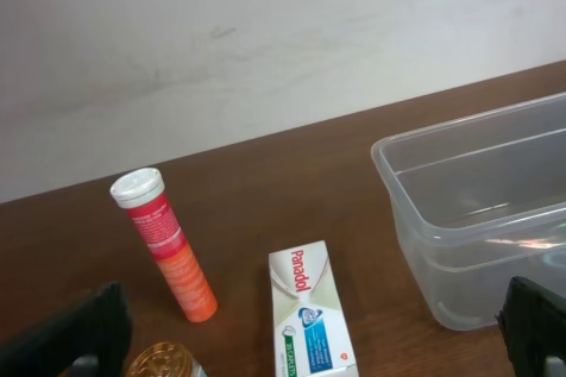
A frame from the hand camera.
Input: Going by the photo, to move the white Panadol box at (x=312, y=339) to where the white cap at (x=137, y=187) is, would you go right or left?
Output: Left.
Input: fingertips to the right of the small gold-capped jar? (Y/N)
Output: Y.
Input: Vertical direction only, in the image: which way is the small gold-capped jar from the white cap at (x=137, y=187), up or down?
Output: Down.
Input: Relative to the photo, should the white cap at (x=137, y=187) be pushed down or up so it arrives at the white Panadol box at (x=312, y=339)?
Output: Down.
